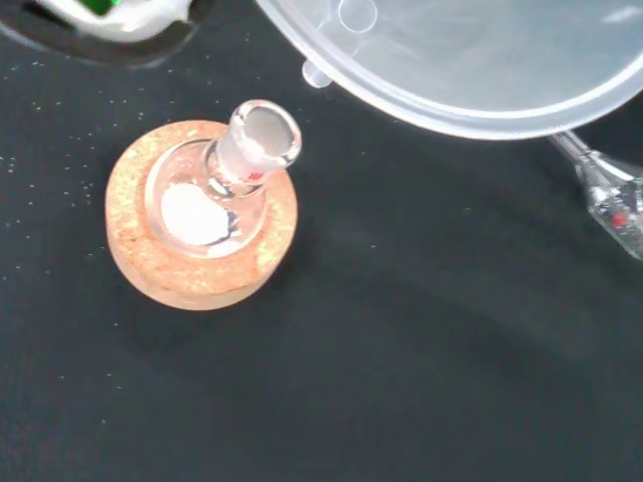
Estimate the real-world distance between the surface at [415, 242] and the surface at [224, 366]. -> 4.5 inches
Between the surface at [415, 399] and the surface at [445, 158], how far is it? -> 5.1 inches
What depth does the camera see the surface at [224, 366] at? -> 12.3 inches
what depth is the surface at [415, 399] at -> 13.0 inches
